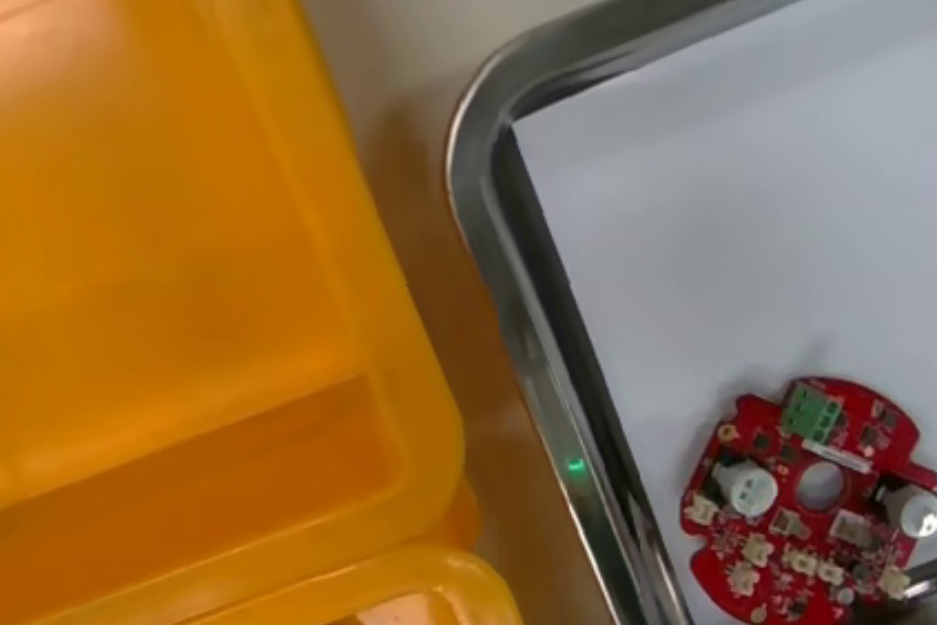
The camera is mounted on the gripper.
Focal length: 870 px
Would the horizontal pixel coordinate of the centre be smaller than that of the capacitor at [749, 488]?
yes
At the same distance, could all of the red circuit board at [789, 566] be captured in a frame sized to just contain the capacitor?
no
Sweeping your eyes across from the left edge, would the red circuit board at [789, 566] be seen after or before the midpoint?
after
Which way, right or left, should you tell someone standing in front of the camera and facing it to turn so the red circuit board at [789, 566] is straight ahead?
left
